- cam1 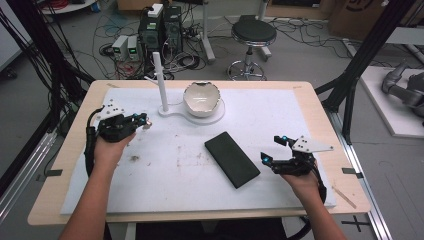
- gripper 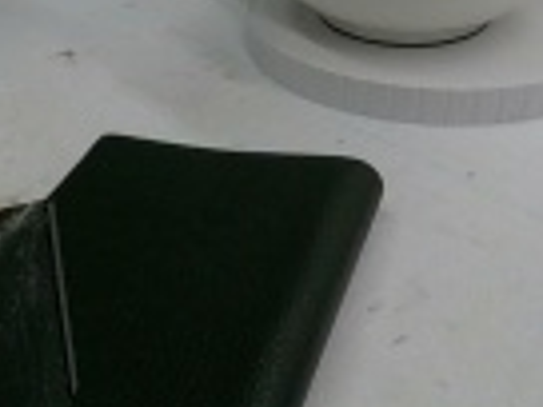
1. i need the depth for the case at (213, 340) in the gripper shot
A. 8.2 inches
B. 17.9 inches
A.
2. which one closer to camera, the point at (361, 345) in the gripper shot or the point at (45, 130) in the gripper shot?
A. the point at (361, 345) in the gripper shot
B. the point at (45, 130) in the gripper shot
A.
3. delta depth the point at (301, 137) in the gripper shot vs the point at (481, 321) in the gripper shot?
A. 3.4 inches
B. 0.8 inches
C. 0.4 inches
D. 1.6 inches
A.
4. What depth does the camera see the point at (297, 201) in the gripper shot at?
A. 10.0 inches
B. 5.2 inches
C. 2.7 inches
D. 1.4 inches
A.
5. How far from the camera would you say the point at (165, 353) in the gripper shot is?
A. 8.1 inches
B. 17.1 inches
A.
